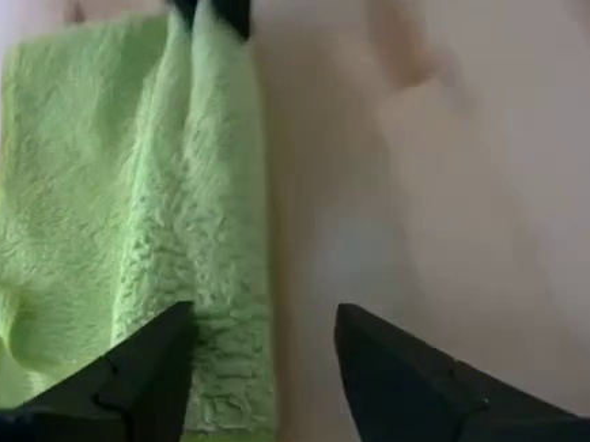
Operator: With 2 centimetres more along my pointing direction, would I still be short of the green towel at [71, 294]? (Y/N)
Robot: Y
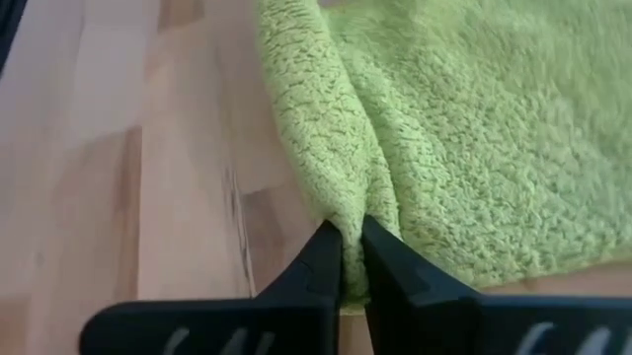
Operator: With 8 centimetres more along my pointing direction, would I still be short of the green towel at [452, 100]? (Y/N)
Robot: N
